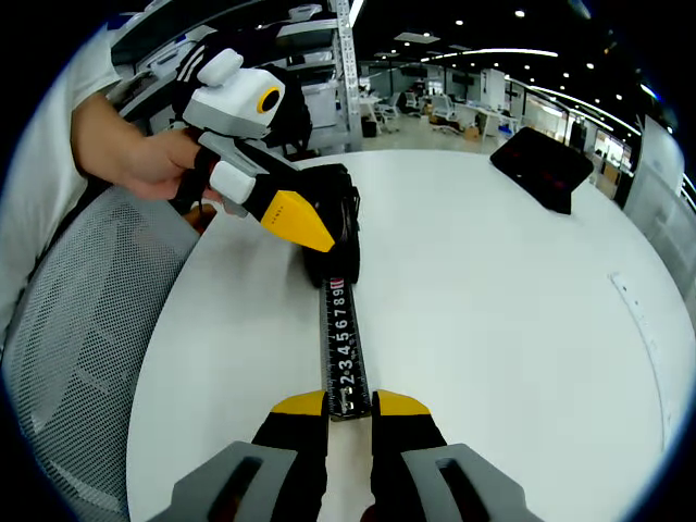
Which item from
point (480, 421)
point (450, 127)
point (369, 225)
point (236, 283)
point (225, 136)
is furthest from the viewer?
point (450, 127)

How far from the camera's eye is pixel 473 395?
11.7 cm

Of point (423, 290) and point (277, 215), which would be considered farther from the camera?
point (423, 290)

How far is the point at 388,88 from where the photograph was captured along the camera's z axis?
3.950m

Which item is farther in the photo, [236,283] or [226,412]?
[236,283]

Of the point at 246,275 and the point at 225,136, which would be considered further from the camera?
the point at 246,275

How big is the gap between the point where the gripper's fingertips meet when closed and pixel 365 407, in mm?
21

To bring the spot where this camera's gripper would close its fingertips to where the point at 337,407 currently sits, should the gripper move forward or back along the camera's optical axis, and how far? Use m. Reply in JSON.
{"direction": "back", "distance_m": 0.019}

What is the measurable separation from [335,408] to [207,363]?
112mm

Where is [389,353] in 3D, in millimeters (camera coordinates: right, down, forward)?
(25, 52, 146)

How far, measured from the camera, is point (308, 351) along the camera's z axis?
15.1 cm

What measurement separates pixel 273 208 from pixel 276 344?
0.313 feet

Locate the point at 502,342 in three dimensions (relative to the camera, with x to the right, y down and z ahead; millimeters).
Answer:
(111, 48, 138)

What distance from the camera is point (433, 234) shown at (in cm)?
23.8

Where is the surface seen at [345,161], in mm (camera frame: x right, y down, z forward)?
(-14, -240, 440)

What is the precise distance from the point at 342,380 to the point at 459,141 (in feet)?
12.116

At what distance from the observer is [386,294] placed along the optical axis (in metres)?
0.186

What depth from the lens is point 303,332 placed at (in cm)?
16.3

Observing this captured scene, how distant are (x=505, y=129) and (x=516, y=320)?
15.238 ft

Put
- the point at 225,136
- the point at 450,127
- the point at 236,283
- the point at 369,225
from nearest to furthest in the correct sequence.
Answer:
the point at 225,136
the point at 236,283
the point at 369,225
the point at 450,127

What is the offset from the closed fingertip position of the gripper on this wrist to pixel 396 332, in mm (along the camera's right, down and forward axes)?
(28, -22, 32)

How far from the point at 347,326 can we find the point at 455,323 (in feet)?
0.260

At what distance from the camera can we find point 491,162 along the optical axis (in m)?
0.416

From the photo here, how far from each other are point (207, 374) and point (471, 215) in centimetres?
32.9

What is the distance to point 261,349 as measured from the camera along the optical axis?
0.154 m

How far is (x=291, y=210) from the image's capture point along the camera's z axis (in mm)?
141

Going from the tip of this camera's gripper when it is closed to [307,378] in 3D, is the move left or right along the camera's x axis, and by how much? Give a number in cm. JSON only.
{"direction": "left", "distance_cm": 3.3}
